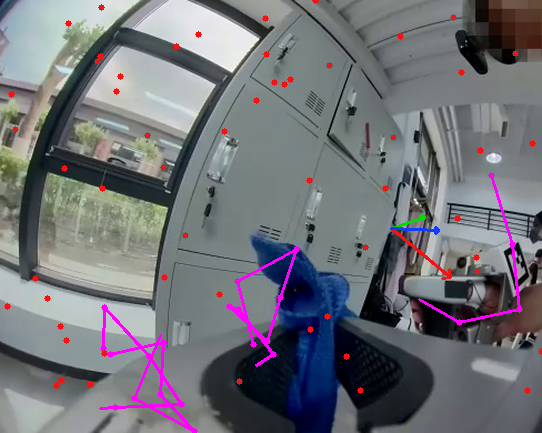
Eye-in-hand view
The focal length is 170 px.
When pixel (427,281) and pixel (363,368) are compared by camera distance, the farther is pixel (427,281).
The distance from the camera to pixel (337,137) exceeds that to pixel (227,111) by 5.5 in.
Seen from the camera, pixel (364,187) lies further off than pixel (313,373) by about 22.8 in.
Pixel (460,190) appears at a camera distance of 127.9 in.
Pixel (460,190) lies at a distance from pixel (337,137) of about 248.4 in.
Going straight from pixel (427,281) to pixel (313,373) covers 6.0 in.
